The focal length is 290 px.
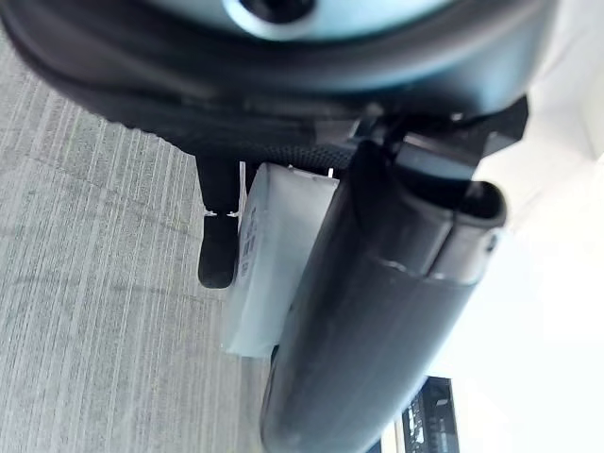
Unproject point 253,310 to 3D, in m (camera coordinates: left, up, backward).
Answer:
(0.019, -0.022, -0.088)

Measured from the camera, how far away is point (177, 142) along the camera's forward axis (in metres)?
0.080

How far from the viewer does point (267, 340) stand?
3.60 inches

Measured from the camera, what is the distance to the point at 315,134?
0.181 feet

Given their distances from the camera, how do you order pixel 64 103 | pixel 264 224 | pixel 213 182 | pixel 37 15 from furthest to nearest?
pixel 64 103 > pixel 213 182 > pixel 264 224 > pixel 37 15

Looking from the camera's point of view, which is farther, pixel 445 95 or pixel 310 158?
pixel 310 158

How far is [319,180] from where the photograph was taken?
0.333ft

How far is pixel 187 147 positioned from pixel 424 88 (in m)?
0.071

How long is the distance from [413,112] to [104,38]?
0.164ft

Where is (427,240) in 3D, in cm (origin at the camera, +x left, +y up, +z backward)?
(-2.0, 0.0, -5.0)

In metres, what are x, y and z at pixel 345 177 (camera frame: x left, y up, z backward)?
(-0.007, 0.013, -0.061)

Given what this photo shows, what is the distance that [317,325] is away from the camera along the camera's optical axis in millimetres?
62

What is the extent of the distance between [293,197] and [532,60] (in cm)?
6.6

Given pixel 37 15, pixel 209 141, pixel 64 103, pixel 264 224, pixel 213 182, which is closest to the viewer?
pixel 37 15

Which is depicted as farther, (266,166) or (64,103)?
(64,103)

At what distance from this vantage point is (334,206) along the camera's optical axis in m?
0.061

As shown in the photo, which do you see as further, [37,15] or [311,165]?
[311,165]

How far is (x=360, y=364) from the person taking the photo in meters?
0.062

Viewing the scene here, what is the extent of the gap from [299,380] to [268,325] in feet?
0.081

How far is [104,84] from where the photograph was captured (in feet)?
0.153

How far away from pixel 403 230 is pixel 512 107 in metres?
0.034

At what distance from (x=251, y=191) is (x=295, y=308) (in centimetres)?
5.2

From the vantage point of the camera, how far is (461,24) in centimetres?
4.0
